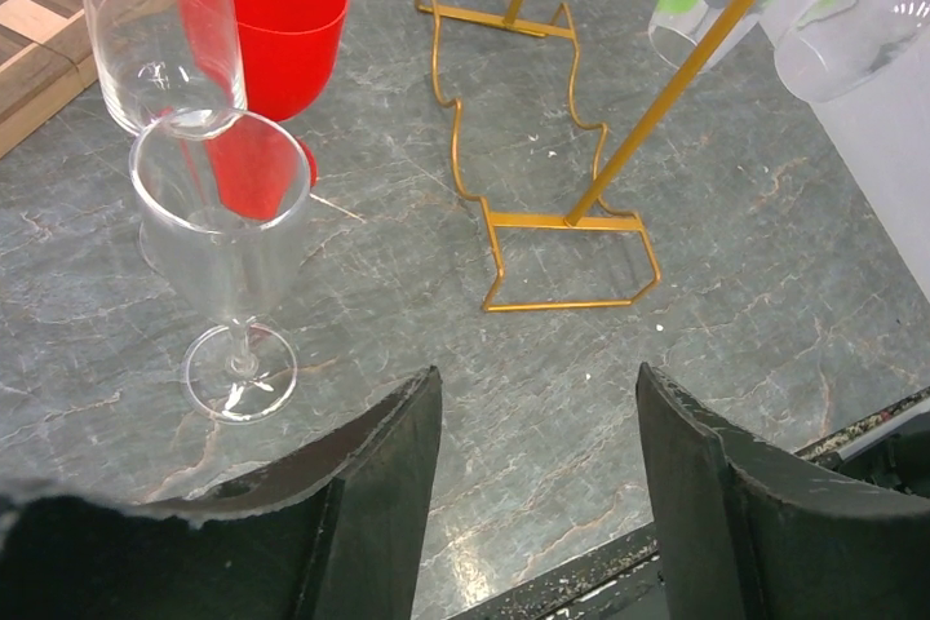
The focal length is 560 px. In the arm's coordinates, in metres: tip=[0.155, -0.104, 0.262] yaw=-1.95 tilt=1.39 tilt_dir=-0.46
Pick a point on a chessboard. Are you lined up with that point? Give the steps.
Chessboard: pixel (41, 58)
Spot straight below the gripper: (382, 516)
Offset right in the picture ≈ -0.257 m
Offset up in the picture ≈ 0.264 m
Picture right, in the arm's axes = (cos(yaw), sin(yaw)) = (cos(-1.95), sin(-1.95)) = (-0.370, -0.929)
Picture up, in the arm's axes = (-sin(yaw), cos(yaw)) = (0.929, -0.370)
Move = offset right * picture right + offset up * picture up = -0.257 * (-0.370, -0.929) + 0.264 * (0.929, -0.370) = (0.340, 0.141) m
Target = tip + move = (0.155, -0.104) + (0.340, 0.141) = (0.495, 0.037) m
Distance to move = sqrt(0.340^2 + 0.141^2) = 0.368 m
Lined up (within 0.02 m)? 0.368 >= 0.02, so no
